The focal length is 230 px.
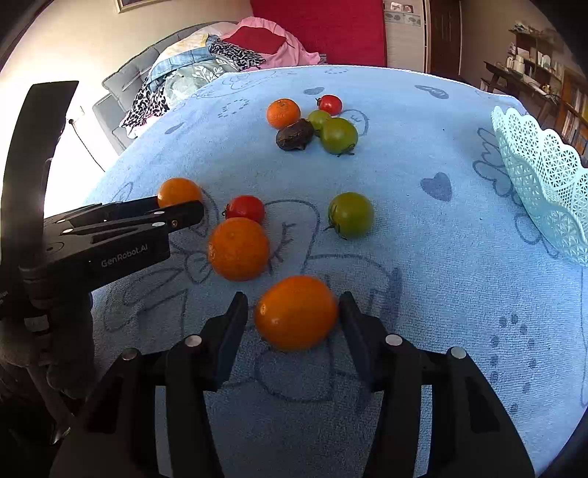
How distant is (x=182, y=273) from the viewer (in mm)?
155

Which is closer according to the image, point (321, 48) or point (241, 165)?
point (241, 165)

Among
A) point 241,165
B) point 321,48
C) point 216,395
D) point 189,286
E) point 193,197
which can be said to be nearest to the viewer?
point 216,395

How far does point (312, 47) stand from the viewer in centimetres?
213.7

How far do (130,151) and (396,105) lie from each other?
1.435 feet

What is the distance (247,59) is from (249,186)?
131.0 cm

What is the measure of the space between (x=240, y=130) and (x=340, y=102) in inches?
5.08

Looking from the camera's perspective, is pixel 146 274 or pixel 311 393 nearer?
pixel 311 393

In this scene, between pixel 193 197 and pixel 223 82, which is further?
pixel 223 82

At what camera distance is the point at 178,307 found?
0.140 meters

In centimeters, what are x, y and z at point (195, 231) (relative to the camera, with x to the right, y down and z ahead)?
(-7.9, -0.8, 17.5)

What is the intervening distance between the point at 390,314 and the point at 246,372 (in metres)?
0.088

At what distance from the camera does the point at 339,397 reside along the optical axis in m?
0.096

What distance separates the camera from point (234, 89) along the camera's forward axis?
36.6 cm

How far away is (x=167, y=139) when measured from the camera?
290 mm

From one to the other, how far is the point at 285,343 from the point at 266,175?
147 mm

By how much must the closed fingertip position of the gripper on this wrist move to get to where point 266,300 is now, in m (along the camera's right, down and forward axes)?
(-0.013, -0.009, -0.025)

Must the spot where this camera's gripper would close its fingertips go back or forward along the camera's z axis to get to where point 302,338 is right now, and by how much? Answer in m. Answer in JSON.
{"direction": "back", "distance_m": 0.032}

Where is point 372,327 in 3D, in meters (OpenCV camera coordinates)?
(0.033, 0.035, 0.083)

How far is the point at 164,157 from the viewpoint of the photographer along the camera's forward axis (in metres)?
0.256

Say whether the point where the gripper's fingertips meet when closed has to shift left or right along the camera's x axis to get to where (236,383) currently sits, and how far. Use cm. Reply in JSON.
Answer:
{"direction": "left", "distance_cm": 3.3}

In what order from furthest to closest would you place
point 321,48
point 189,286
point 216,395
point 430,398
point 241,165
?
point 321,48, point 241,165, point 189,286, point 216,395, point 430,398

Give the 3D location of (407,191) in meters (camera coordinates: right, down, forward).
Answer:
(0.094, -0.040, 0.161)

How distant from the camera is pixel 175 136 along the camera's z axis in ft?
0.945

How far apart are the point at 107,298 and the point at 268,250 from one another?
6.22 inches

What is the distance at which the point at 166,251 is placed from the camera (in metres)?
0.106

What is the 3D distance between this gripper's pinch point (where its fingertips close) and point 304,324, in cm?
3.3
